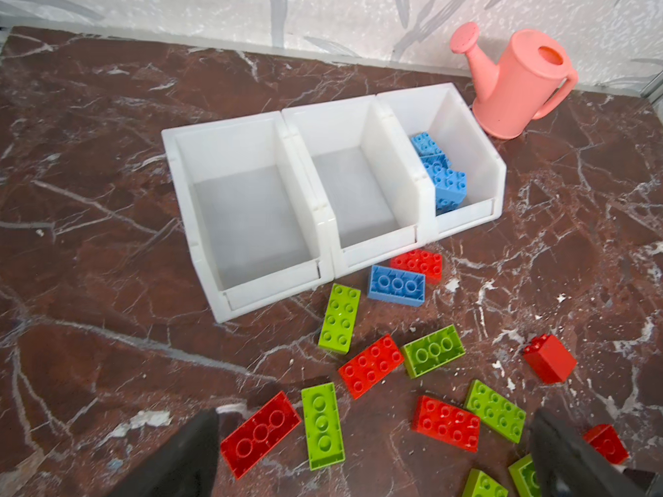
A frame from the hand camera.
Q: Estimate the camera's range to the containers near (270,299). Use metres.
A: 0.344 m.
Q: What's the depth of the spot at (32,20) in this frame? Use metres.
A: 0.508 m.
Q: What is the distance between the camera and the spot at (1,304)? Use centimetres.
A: 35.1 cm.
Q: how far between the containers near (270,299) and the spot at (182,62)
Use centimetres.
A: 36.7 cm.
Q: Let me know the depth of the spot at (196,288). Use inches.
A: 14.7 in.
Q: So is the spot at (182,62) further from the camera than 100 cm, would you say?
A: No.
